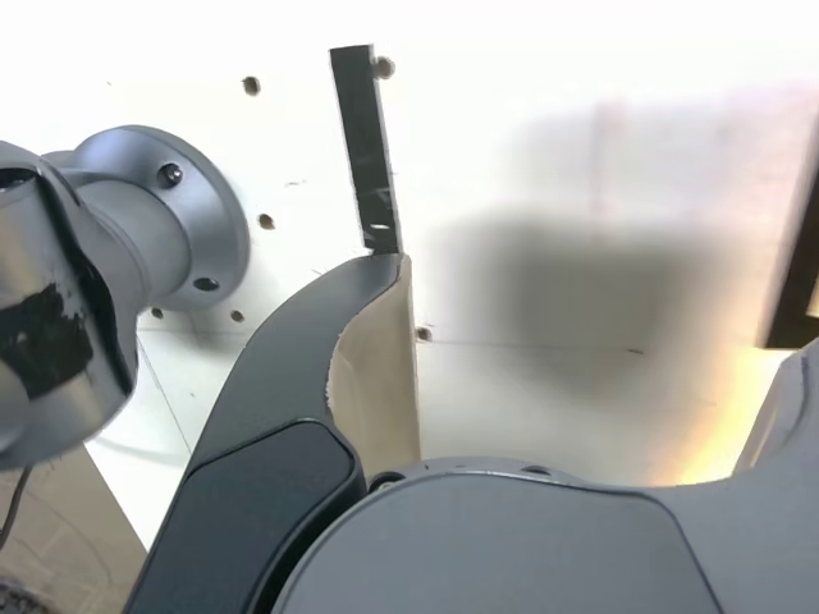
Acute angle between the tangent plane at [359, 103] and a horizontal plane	1°
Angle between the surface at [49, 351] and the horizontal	80°
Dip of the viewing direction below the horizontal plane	56°
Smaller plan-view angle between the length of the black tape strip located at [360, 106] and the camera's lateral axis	82°
